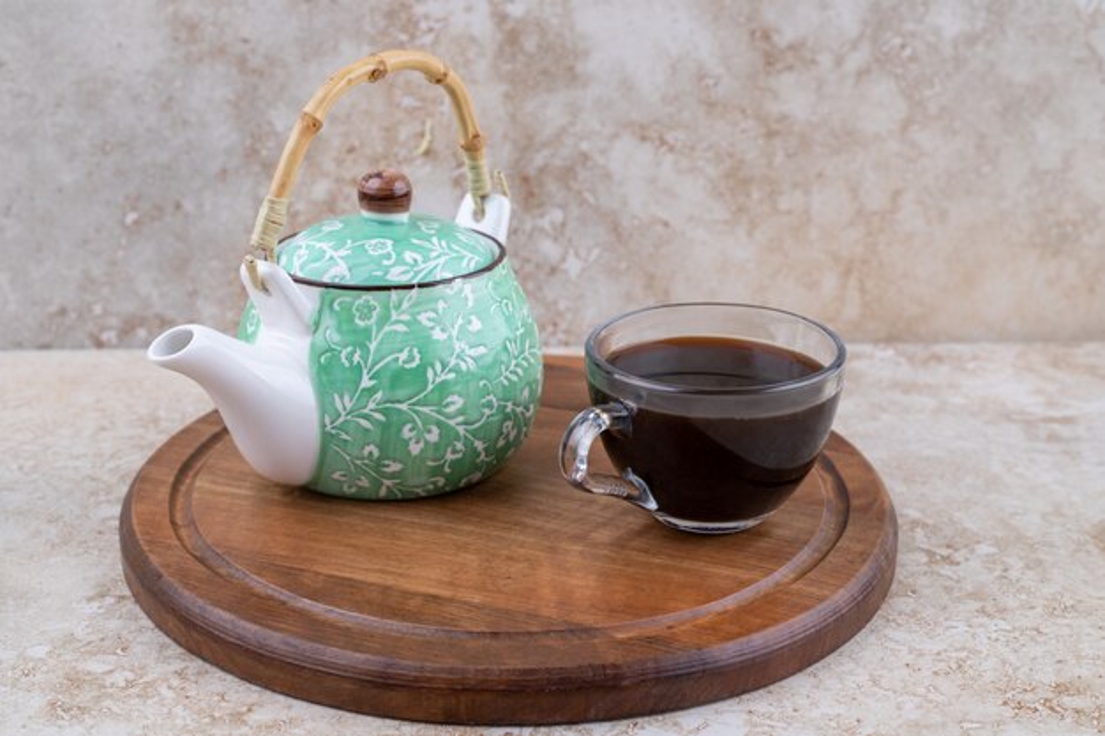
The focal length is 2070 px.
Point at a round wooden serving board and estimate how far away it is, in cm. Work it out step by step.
Location: (496, 586)
Opposite edges: (126, 570), (883, 597)
Size in the image = √((883 - 126)² + (597 - 570)²) = 757 px
Real size ≈ 27.9 cm
Distance from the camera = focal length · real size / size in the image = 2070 · 27.9 / 757 = 76.3 cm
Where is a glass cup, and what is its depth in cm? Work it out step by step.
Location: (705, 410)
Opposite edges: (560, 449), (842, 375)
Size in the image = √((842 - 560)² + (449 - 375)²) = 292 px
Real size ≈ 11.0 cm
Distance from the camera = focal length · real size / size in the image = 2070 · 11.0 / 292 = 78.0 cm
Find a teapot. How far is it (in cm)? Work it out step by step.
Location: (376, 327)
Opposite edges: (338, 493), (433, 59)
Size in the image = √((433 - 338)² + (493 - 59)²) = 444 px
Real size ≈ 17.3 cm
Distance from the camera = focal length · real size / size in the image = 2070 · 17.3 / 444 = 80.7 cm
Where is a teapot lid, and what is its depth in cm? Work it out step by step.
Location: (385, 242)
Opposite edges: (278, 247), (495, 240)
Size in the image = √((495 - 278)² + (247 - 240)²) = 217 px
Real size ≈ 8.6 cm
Distance from the camera = focal length · real size / size in the image = 2070 · 8.6 / 217 = 82.0 cm
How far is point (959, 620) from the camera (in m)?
0.78
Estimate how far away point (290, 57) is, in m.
1.07
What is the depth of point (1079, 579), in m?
0.81
